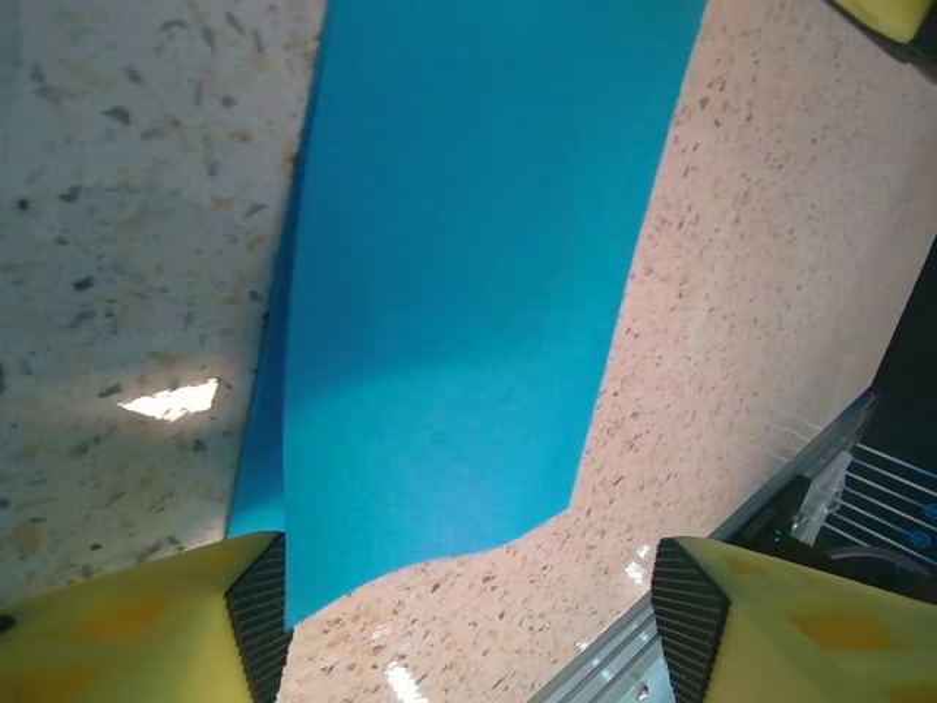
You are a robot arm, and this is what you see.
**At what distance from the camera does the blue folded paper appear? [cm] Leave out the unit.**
10.9

